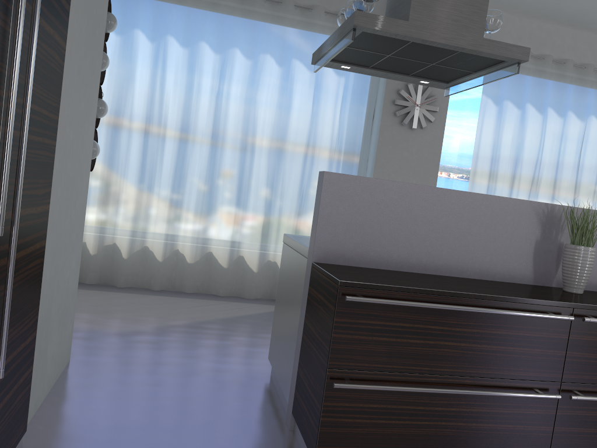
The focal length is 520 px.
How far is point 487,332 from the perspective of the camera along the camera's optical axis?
2.22 metres

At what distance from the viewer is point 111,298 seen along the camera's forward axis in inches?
185

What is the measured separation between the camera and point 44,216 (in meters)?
1.94

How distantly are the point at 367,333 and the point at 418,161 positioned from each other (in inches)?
152

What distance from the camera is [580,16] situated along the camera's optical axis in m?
5.68

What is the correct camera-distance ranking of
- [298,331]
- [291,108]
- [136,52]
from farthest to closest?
[291,108]
[136,52]
[298,331]

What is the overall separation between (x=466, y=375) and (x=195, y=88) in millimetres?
4006

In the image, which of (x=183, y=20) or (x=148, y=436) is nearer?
(x=148, y=436)

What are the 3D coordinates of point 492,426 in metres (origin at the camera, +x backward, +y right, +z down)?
(-2.27, 0.85, 0.89)

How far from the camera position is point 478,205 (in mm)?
2685

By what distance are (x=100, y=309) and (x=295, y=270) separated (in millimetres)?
2240

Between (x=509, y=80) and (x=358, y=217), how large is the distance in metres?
4.28

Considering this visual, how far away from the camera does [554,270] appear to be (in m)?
2.81

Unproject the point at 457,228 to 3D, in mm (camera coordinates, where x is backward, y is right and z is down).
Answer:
(-2673, 824, 26)

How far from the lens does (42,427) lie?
2.29m

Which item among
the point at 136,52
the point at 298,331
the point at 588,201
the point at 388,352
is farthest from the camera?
the point at 588,201

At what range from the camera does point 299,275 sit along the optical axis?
275cm

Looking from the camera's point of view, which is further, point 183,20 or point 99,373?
point 183,20

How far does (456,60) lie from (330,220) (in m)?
1.25

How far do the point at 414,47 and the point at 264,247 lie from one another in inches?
121

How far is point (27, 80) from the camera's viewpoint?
4.76 ft

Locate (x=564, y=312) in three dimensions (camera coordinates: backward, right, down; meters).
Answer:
(-2.30, 1.18, 0.39)

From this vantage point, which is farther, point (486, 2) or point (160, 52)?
point (160, 52)
